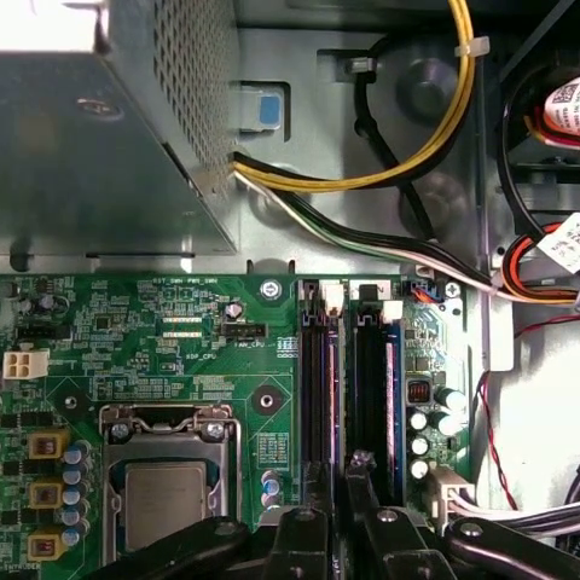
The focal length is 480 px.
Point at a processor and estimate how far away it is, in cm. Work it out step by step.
Pixel: (166, 500)
Endpoints: (123, 507), (207, 505)
Span in pixels = sqrt((207 - 123)**2 + (507 - 505)**2) = 84 px
Actual span ~ 3.1 cm
Distance = focal length * actual span / span in pixels = 480 * 3.1 / 84 = 17.7 cm
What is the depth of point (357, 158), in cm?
20.5
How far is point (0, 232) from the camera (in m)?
0.15
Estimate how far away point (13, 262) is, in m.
0.19
